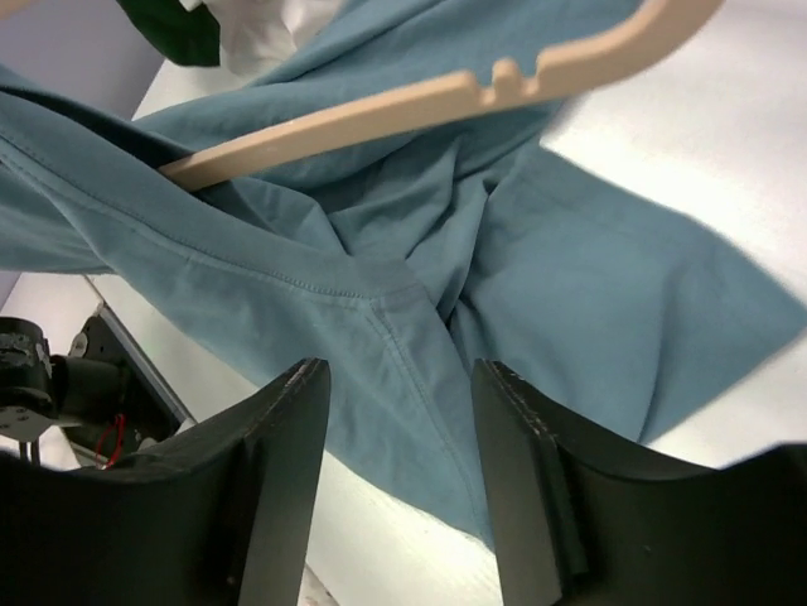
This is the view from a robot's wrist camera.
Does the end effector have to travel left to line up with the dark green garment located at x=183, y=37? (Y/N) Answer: Y.
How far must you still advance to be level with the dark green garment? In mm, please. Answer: 390mm ahead.
